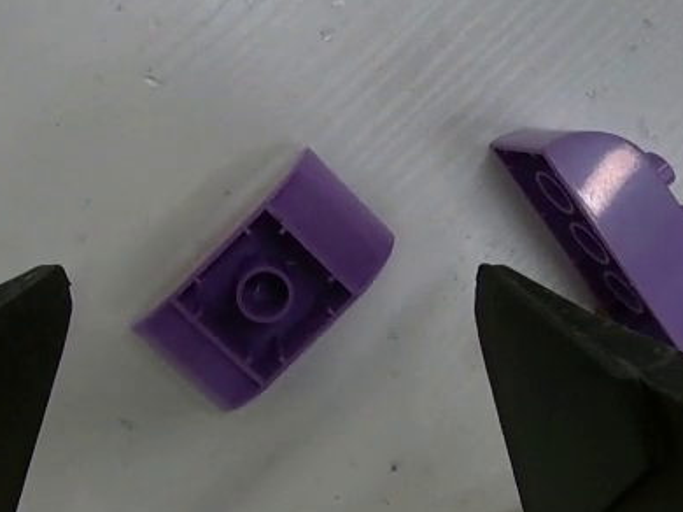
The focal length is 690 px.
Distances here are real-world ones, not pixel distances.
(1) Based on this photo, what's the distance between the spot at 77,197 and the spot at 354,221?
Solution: 6.9 cm.
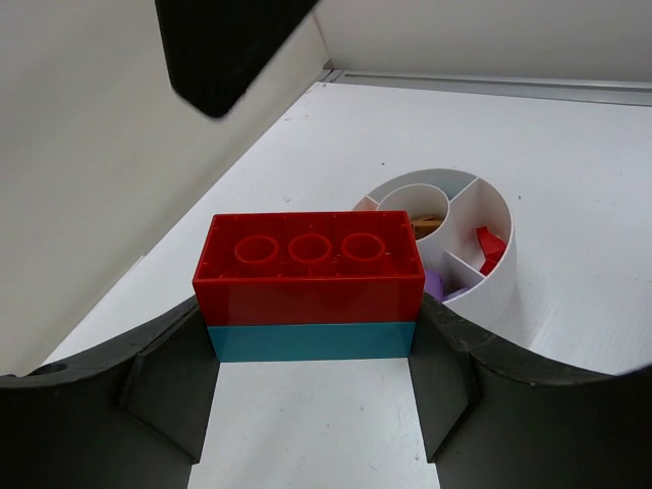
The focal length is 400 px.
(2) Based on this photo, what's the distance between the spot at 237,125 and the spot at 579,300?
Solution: 60.8 cm.
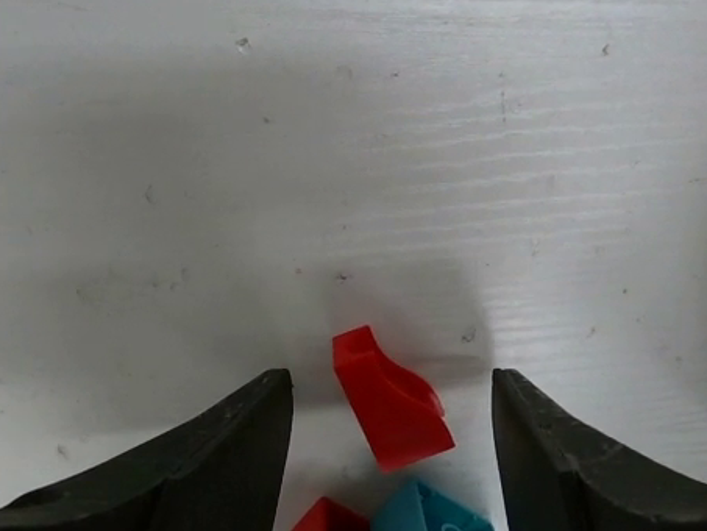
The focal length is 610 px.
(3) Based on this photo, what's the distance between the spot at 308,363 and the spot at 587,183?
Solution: 7.9 cm.
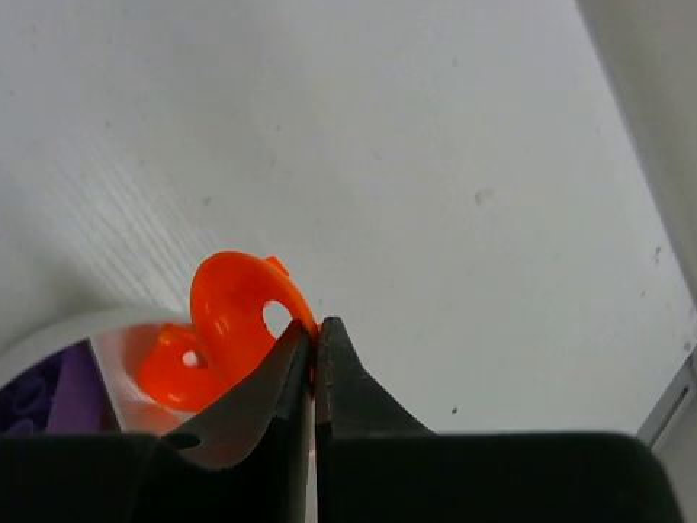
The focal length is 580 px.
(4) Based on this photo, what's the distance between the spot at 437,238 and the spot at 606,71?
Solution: 24.1 cm.
